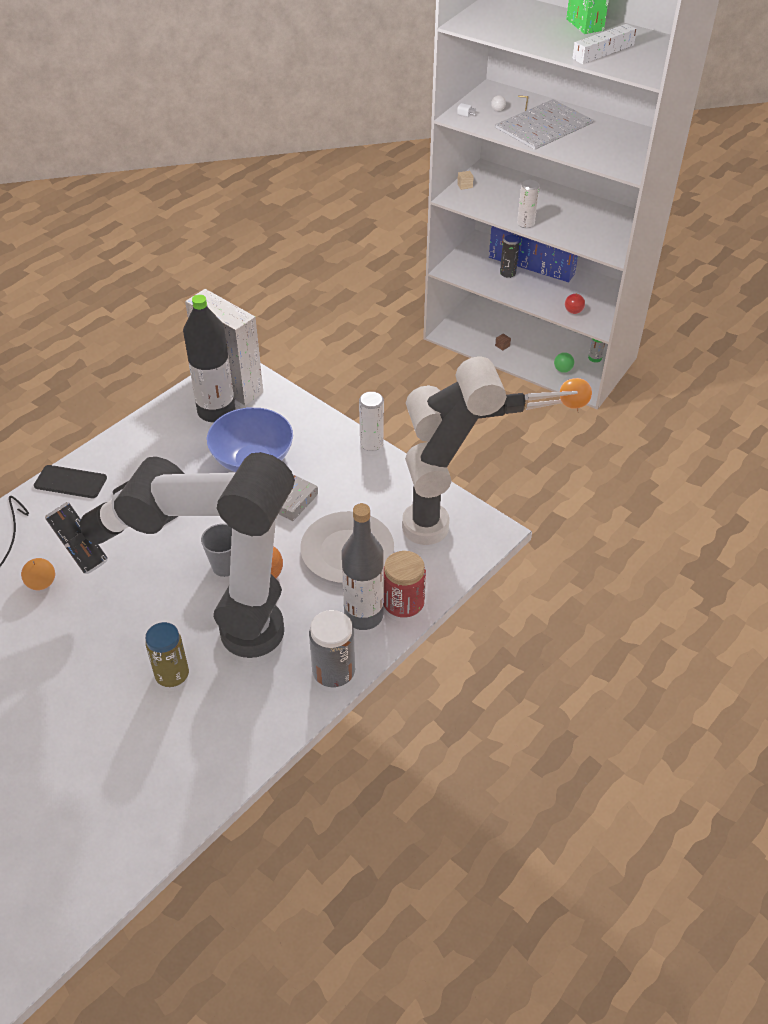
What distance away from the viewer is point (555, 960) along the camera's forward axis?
7.397 ft

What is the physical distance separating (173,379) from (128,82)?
55.90 inches

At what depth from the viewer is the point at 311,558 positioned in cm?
212.3

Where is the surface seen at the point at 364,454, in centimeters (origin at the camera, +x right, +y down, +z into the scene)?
(-4.3, -12.7, 234.0)

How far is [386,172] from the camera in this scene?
4395mm

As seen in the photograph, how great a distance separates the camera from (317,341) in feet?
11.98

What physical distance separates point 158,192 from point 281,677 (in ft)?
9.60

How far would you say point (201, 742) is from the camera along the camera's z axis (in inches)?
73.13

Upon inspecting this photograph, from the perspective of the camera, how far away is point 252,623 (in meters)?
1.90

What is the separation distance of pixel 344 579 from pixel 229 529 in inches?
11.50

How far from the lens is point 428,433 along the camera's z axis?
6.589ft

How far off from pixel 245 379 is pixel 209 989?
1.31 m

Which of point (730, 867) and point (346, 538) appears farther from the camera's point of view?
point (730, 867)

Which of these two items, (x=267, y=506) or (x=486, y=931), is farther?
(x=486, y=931)

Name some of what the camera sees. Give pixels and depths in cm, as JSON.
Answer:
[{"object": "can", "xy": [69, 530], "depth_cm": 196.4}, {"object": "jar", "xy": [166, 654], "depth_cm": 185.4}]

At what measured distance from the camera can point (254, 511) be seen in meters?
1.66

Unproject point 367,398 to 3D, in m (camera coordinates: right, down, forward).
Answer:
(-0.035, -0.243, 2.264)

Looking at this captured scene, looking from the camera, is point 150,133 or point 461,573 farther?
point 150,133
